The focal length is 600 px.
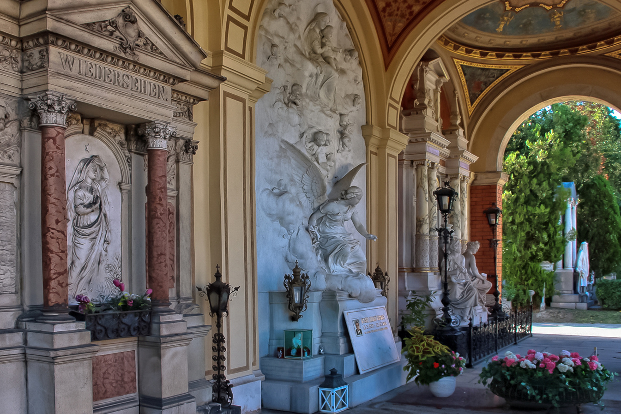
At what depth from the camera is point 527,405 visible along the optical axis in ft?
23.3

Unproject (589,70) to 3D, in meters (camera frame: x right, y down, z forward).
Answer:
(6.93, -3.39, 15.09)

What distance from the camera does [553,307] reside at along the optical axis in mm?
24518

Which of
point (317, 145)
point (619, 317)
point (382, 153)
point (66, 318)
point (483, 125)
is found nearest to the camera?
point (66, 318)

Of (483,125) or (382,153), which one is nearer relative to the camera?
(382,153)

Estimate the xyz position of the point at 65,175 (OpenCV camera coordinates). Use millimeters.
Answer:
(-1982, -254, 4752)

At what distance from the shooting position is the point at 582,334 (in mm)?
15305

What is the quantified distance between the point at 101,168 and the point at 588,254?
27.9 metres

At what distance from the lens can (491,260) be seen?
16.4 metres

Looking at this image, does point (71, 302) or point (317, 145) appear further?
point (317, 145)

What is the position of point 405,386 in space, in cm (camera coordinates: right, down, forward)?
(139, 263, 877)

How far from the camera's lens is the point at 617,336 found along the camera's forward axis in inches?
584

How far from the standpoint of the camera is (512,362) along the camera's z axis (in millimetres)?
7122

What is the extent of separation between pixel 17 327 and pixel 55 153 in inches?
54.2

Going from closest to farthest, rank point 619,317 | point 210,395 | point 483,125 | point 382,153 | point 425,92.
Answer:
1. point 210,395
2. point 382,153
3. point 425,92
4. point 483,125
5. point 619,317

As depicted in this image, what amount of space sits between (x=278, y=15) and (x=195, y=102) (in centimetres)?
278

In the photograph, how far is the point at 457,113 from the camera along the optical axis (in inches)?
598

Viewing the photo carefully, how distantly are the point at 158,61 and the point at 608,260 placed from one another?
27761 mm

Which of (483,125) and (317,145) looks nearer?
(317,145)

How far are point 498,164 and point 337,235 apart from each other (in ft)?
30.8

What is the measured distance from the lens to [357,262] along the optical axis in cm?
870

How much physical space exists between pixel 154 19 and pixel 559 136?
2401 cm

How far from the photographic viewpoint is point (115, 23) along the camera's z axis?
195 inches
